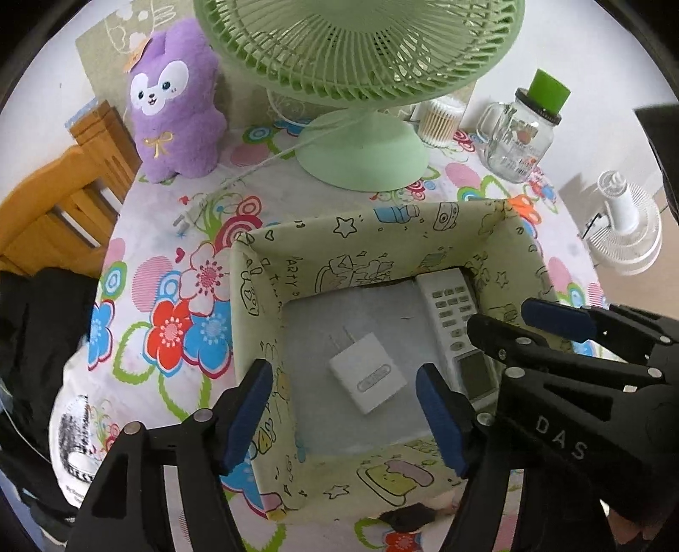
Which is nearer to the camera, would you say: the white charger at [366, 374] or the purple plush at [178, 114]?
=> white charger
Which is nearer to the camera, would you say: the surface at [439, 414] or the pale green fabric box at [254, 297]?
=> surface at [439, 414]
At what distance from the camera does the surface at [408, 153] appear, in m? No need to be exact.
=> 0.28
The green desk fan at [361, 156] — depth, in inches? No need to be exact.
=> 11
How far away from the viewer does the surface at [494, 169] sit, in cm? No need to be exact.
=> 30
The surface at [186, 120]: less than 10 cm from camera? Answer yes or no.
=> No.
